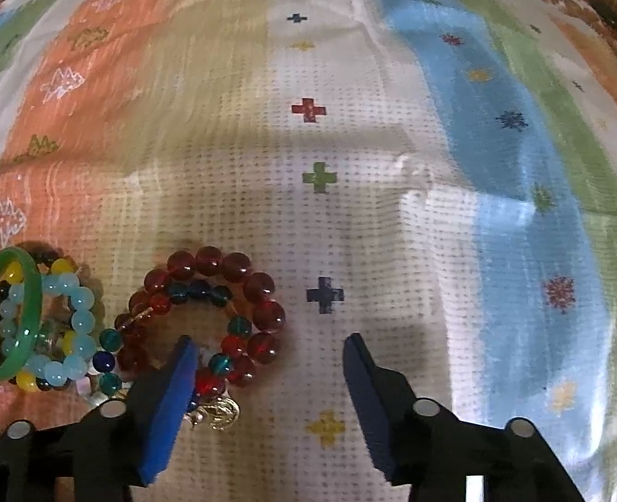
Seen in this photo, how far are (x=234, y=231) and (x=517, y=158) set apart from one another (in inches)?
6.82

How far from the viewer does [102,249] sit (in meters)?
0.146

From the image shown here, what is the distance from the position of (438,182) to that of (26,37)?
42.5cm

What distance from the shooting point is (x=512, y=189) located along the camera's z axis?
168 millimetres

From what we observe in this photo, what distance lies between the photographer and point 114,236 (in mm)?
148

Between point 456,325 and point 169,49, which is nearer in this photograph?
point 456,325

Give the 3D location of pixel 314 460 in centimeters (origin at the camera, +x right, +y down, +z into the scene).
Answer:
(0.4, 8.3, 11.6)

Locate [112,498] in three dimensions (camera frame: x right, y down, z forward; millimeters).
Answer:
(-36, 47, 43)

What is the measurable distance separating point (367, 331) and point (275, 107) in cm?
13.0

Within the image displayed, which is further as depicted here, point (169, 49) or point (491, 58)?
point (491, 58)

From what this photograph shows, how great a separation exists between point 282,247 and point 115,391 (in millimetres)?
95

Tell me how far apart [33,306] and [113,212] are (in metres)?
0.064

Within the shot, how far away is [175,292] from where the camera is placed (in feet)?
0.444

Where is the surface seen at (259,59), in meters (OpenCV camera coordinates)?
(-0.030, -0.128, 0.198)

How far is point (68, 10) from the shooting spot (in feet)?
0.760

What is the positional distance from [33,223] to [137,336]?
0.332 ft

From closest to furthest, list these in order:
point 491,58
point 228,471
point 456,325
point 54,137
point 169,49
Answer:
point 228,471 → point 456,325 → point 54,137 → point 169,49 → point 491,58

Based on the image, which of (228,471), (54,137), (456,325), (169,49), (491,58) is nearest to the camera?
(228,471)

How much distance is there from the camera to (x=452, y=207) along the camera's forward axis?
157mm

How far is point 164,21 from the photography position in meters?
0.221

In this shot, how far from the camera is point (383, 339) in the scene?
0.137 meters

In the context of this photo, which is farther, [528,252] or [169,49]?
[169,49]

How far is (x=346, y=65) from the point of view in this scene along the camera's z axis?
20.0 cm
